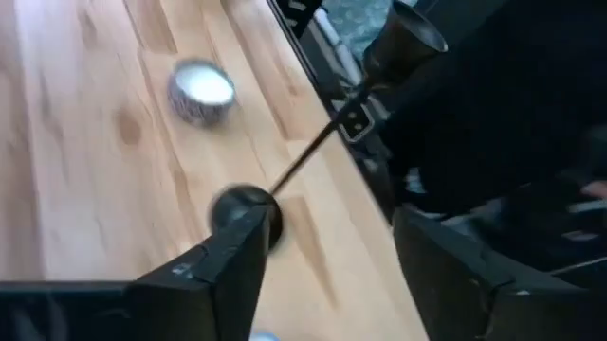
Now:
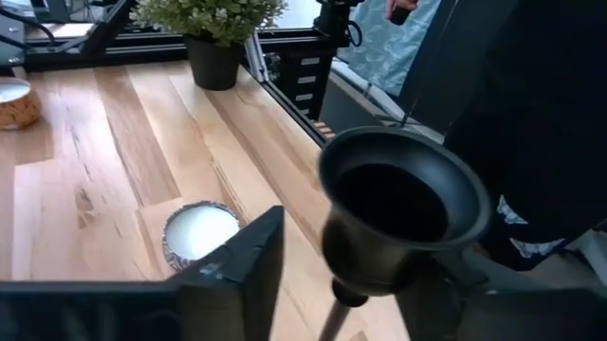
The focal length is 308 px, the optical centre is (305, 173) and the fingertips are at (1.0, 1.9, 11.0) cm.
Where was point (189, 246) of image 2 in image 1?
[192, 90]
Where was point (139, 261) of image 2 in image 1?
[140, 91]
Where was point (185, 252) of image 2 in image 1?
[188, 93]
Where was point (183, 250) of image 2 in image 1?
[187, 91]
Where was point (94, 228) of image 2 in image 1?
[99, 50]
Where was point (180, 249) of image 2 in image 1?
[186, 90]
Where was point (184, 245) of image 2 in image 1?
[188, 88]
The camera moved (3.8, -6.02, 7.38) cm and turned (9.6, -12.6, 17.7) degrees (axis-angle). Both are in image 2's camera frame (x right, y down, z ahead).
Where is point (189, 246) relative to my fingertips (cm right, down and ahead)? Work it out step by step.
In image 1: (192, 90)
Lens distortion: small
Without the rotation = (192, 90) rotated by (-9.6, 12.6, -17.7) degrees = (255, 171)
Shift in y = 171 - 246 = -75 px
Pixels from centre = 171 - 173 = -2 px
Depth = (focal length × move down - pixels from centre × move ahead) / shift = (308 × (-6.02) - (-2) × 7.38) / (-75) = (-1854.16 - (-14.76)) / (-75) = -1839.4 / (-75) = 24.5 cm
Right of the camera = (x - centre x) × depth / focal length = (189 - 305) × 24.5 / 308 = -9.2 cm
Down from the camera = (y - centre y) × depth / focal length = (246 - 173) × 24.5 / 308 = 5.8 cm
Offset = (right, down, depth) - fingertips = (-9.2, 5.8, 24.5) - (1.0, 1.9, 11.0) = (-10.2, 3.9, 13.5) cm
Is that point where the fingertips would close? no
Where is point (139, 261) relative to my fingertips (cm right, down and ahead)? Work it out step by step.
In image 1: (140, 91)
Lens distortion: small
Without the rotation = (140, 91) rotated by (-9.6, 12.6, -17.7) degrees = (213, 187)
Shift in x = 213 - 139 = 74 px
Pixels from centre = 213 - 305 = -92 px
Depth = (focal length × move right - pixels from centre × move ahead) / shift = (308 × 3.8 - (-92) × 7.38) / 74 = (1170.4 - (-678.96)) / 74 = 1849.36 / 74 = 25.0 cm
Right of the camera ≈ -13.6 cm
Down from the camera ≈ 7.3 cm
Offset = (right, down, depth) - fingertips = (-13.6, 7.3, 25.0) - (1.0, 1.9, 11.0) = (-14.6, 5.4, 14.0) cm
Is that point where the fingertips would close? no
